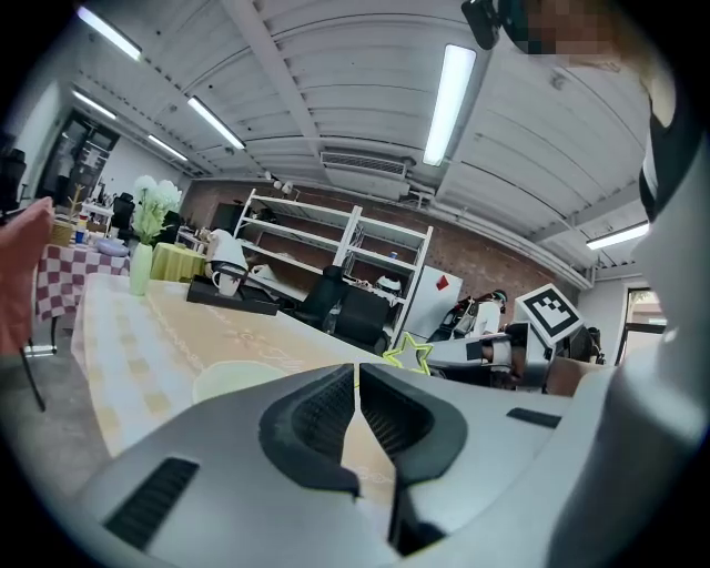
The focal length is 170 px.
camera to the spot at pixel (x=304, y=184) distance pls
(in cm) Around 291.9 cm
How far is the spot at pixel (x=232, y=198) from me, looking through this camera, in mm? Around 3257 mm
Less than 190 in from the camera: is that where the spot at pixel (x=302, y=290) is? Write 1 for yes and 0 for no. 1
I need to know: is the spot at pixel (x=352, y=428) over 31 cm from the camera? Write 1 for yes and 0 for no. 0
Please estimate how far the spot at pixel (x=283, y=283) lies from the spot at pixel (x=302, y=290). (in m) Around 0.363 m
